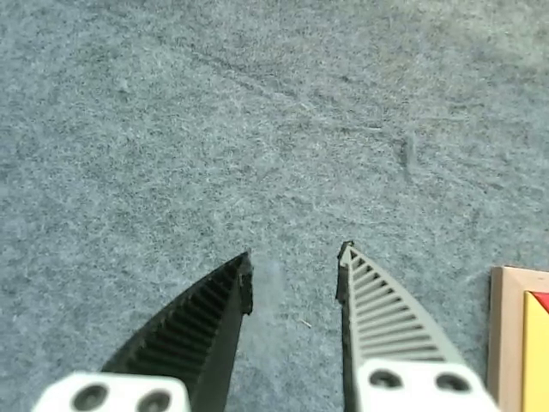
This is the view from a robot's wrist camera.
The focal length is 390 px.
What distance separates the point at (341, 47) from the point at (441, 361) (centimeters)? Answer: Approximately 16.2 centimeters
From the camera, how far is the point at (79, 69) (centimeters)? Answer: Approximately 19.2 centimeters
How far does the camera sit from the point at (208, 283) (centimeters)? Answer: Approximately 11.8 centimeters
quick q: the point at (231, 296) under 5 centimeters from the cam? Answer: No
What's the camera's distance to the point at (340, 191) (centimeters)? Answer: Approximately 18.0 centimeters
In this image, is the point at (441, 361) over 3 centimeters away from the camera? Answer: Yes
